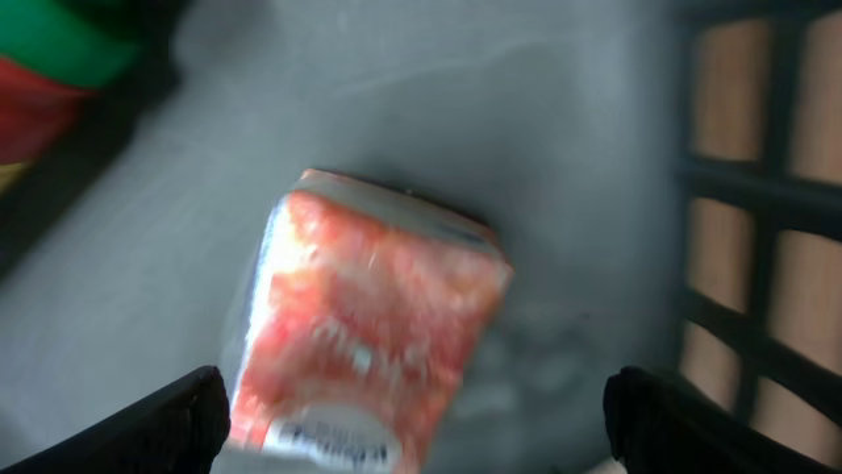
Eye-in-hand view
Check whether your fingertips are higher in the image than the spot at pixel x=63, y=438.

yes

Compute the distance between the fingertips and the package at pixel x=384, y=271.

3 cm

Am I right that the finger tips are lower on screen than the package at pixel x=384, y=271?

yes

